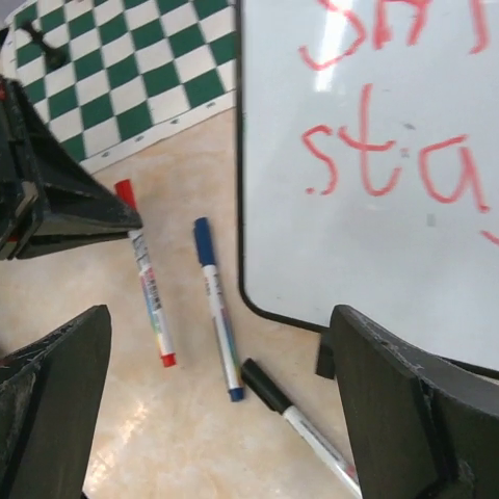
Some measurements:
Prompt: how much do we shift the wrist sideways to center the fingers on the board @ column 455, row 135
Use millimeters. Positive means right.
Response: +106

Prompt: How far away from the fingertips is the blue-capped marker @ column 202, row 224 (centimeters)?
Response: 21.0

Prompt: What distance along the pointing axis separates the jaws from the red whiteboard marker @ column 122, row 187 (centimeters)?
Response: 17.1

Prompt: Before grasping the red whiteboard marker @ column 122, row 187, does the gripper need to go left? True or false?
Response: True

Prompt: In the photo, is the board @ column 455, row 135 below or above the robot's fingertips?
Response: Above

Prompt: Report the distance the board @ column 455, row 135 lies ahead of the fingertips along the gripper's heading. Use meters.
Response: 0.092

